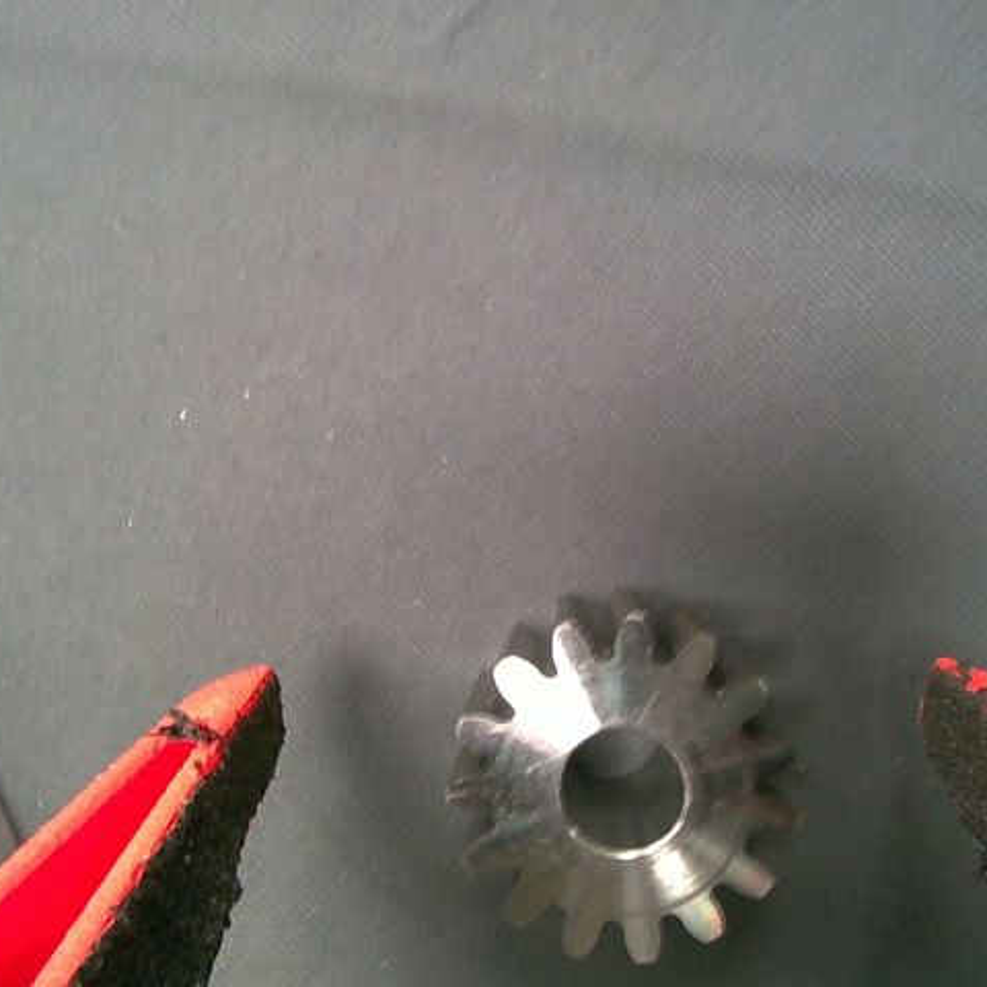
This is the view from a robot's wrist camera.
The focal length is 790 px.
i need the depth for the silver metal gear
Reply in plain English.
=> Roughly 111 millimeters from the viewpoint.
